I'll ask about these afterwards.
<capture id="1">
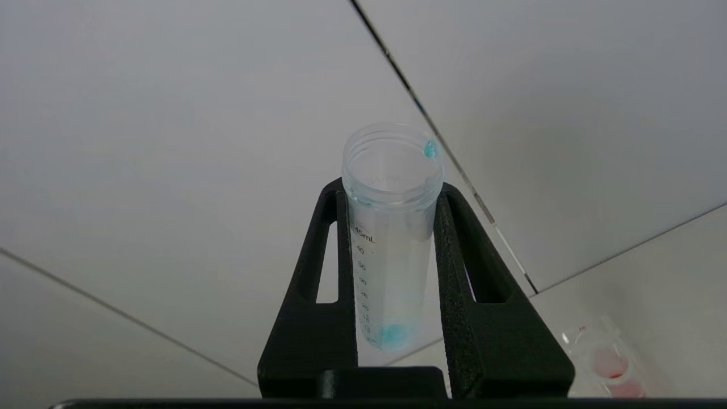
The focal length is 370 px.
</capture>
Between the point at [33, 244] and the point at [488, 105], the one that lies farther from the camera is the point at [33, 244].
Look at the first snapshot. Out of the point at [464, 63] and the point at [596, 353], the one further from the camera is the point at [596, 353].
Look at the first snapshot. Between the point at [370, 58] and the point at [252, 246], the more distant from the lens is the point at [252, 246].
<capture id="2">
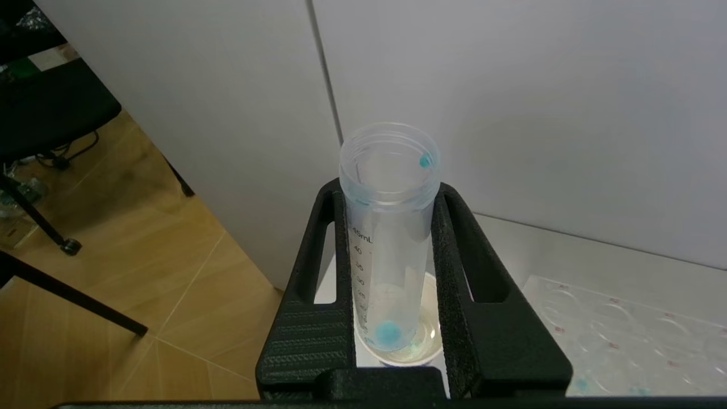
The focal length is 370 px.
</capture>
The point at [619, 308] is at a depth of 342 mm.
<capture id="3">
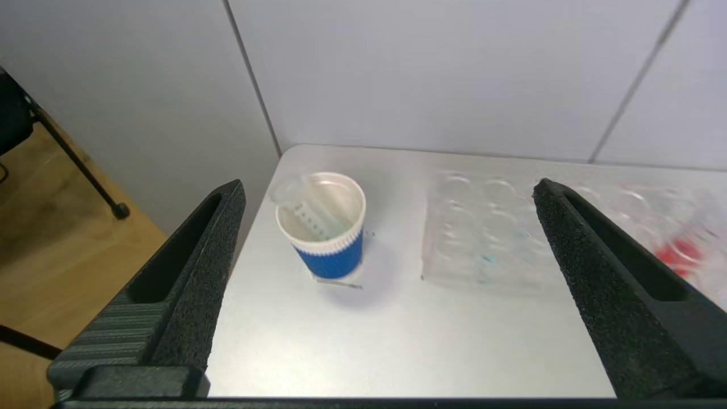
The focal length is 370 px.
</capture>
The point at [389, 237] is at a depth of 415 mm.
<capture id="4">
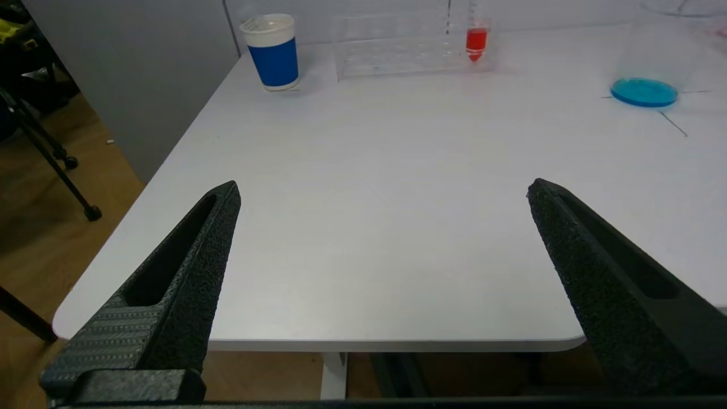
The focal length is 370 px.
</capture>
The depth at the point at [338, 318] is 274 mm.
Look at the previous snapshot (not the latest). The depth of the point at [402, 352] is 335 mm.
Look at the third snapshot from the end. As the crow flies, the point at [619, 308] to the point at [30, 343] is 1800 mm.
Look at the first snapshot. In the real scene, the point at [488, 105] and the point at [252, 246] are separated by 273 mm, point to point.
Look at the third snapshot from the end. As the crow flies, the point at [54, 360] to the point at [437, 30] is 1653 mm.
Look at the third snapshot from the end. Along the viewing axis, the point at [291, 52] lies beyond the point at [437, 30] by 80 mm.
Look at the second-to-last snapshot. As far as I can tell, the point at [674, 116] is 364 mm from the camera.
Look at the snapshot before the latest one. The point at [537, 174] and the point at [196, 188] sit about 592 mm from each other.
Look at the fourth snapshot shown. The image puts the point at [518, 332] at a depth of 252 mm.
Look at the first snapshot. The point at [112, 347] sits 480 mm from the camera.
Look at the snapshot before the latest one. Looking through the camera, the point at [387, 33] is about 359 mm away.
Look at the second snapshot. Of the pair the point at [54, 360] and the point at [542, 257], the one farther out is the point at [54, 360].
